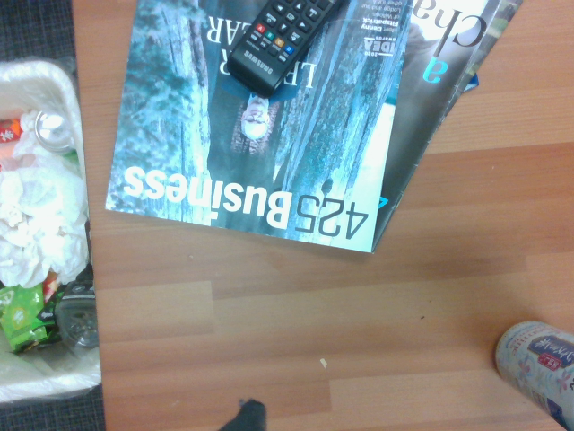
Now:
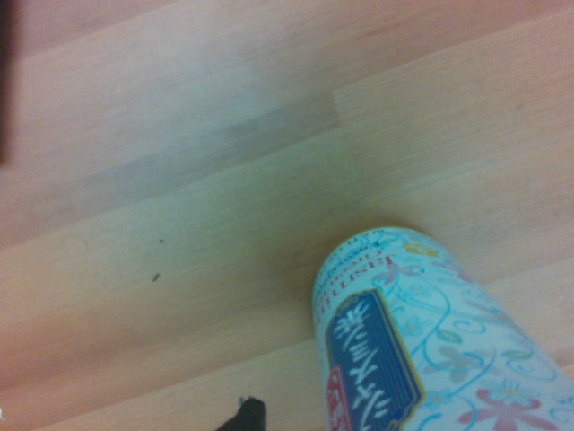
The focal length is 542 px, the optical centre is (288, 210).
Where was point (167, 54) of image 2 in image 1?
[457, 222]
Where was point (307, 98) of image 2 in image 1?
[512, 255]
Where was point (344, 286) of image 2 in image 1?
[531, 335]
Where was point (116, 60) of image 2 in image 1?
[435, 219]
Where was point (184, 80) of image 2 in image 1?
[461, 234]
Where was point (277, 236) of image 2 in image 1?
[484, 313]
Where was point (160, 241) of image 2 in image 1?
[430, 301]
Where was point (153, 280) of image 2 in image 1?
[421, 319]
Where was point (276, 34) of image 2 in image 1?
[506, 226]
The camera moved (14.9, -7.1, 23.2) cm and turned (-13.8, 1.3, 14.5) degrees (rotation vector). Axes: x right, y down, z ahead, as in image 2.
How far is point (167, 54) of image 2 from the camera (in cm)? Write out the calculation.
In image 1: (457, 222)
Lens distortion: small
Corrected for the turn = (457, 222) rotated by (13.8, -1.3, -14.5) degrees = (430, 48)
Parallax in x = 430 − 167 = 263 px
Pixels from centre = 430 − 288 = 142 px
Depth = (focal length × move right − pixels from centre × move ahead) / parallax = (542 × 14.9 − 142 × 23.2) / 263 = (8075.8 − 3294.4) / 263 = 4781.4 / 263 = 18.2 cm
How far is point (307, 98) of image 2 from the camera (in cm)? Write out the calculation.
In image 1: (512, 255)
Lens distortion: small
Corrected for the turn = (512, 255) rotated by (13.8, -1.3, -14.5) degrees = (490, 68)
Parallax in x = 490 − 307 = 183 px
Pixels from centre = 490 − 288 = 202 px
Depth = (focal length × move right − pixels from centre × move ahead) / parallax = (542 × 14.9 − 202 × 23.2) / 183 = (8075.8 − 4686.4) / 183 = 3389.4 / 183 = 18.5 cm
